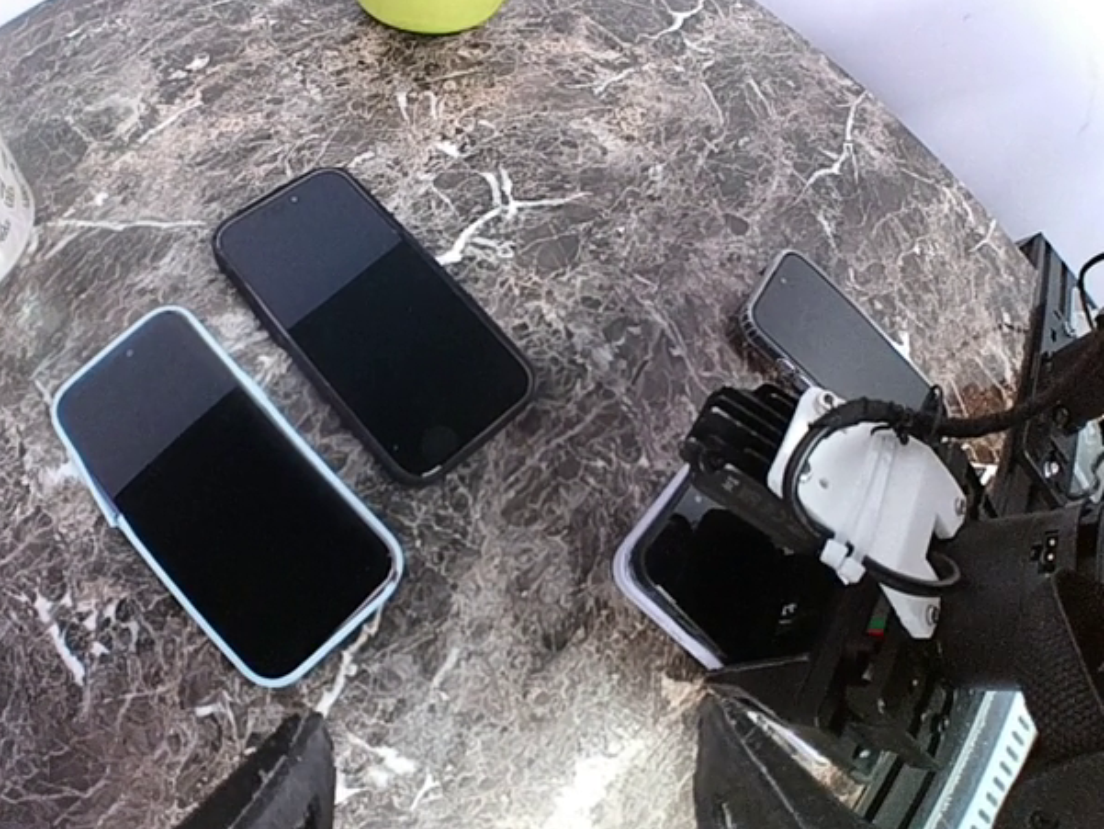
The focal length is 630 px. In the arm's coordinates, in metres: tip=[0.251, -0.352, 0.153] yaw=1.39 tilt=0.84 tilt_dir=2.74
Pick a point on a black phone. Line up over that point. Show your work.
Black phone: at (419, 372)
Spot straight below the gripper: (425, 695)
Error right in the image ≈ -0.006 m
Error up in the image ≈ 0.126 m
Image right, in the arm's axes = (cos(yaw), sin(yaw)) = (cos(1.39), sin(1.39)) = (0.180, 0.984)
Image up, in the arm's axes = (-sin(yaw), cos(yaw)) = (-0.984, 0.180)
Move = error right · image right + error up · image up = -0.006 · (0.180, 0.984) + 0.126 · (-0.984, 0.180) = (-0.125, 0.017) m
Goal = tip + move = (0.251, -0.352) + (-0.125, 0.017) = (0.126, -0.335) m
Distance to move = √((-0.125)² + 0.017²) = 0.126 m
Lined up before moving (within 0.02 m)? 0.126 ≥ 0.02, so no
